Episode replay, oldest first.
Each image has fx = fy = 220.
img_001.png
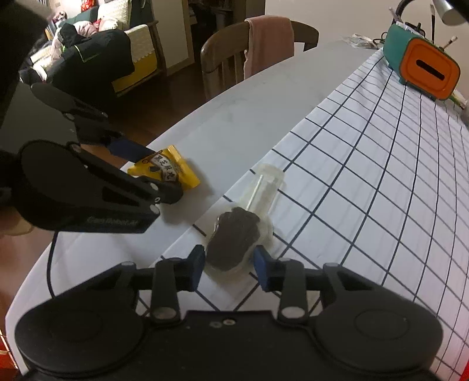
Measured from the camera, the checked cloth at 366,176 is twenty-one centimetres away.
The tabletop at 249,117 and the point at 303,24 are fifty-three centimetres apart.
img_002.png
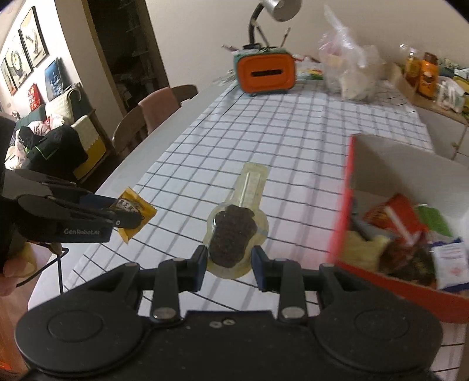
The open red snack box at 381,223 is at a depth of twenty-five centimetres.
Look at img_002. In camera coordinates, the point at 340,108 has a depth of fifty-three centimetres.
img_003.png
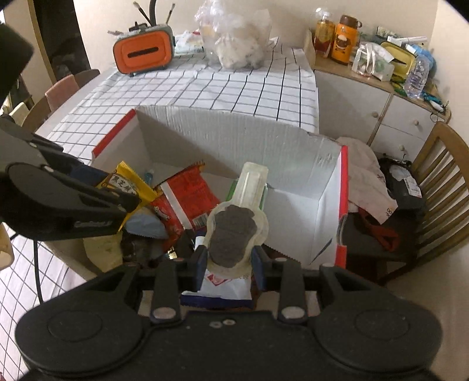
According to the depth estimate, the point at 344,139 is seventy centimetres from the camera.
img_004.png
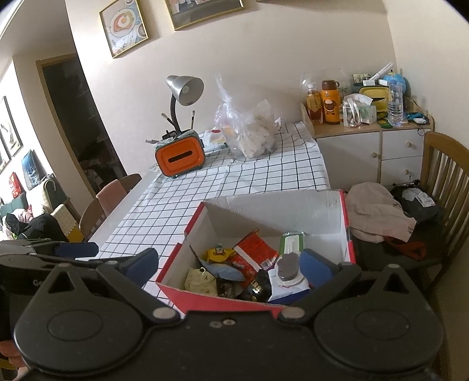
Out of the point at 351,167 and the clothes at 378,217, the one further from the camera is the point at 351,167.
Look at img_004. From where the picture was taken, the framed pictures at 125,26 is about eighty-five centimetres away.
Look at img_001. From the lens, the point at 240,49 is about forty-six centimetres away.
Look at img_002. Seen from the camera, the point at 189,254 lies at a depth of thirty-two centimetres.
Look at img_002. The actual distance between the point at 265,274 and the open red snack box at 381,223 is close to twenty-five centimetres.
